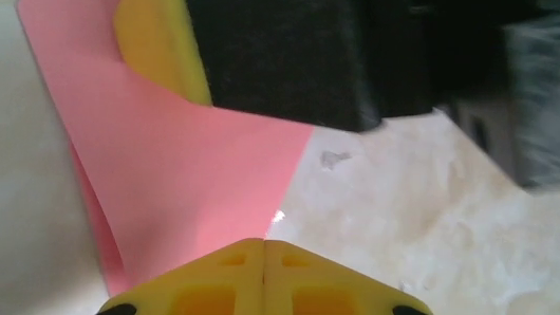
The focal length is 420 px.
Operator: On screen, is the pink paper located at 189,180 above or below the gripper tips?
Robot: Above.
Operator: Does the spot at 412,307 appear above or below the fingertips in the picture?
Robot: Below.
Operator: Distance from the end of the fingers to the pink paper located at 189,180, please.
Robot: 0.041 meters.
